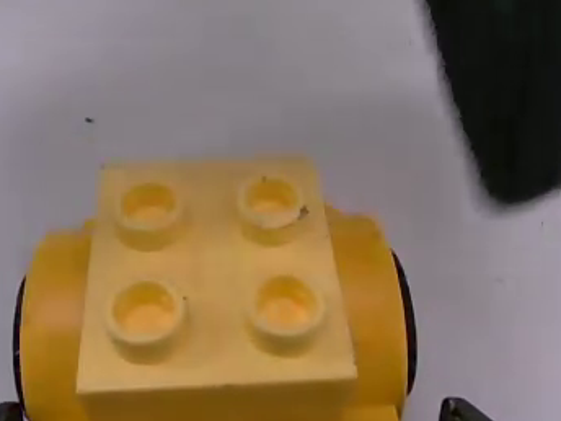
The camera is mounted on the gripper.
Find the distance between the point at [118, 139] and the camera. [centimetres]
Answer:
Approximately 16.4 cm.
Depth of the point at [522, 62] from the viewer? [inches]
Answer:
Approximately 3.2 in.
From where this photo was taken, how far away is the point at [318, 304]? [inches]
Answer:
Approximately 3.0 in.
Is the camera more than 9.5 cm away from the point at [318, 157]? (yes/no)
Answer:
Yes.
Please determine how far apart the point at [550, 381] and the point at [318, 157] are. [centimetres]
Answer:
Approximately 7.2 cm.
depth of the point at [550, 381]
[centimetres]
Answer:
Approximately 12.2 cm.
